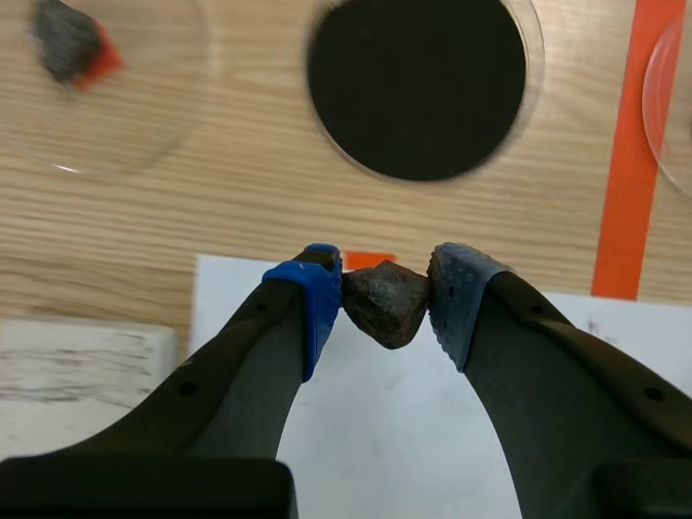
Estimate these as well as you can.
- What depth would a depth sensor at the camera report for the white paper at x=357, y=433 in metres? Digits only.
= 0.172
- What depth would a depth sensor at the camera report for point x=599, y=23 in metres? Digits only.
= 0.165
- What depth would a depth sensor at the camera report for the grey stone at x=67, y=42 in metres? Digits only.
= 0.139
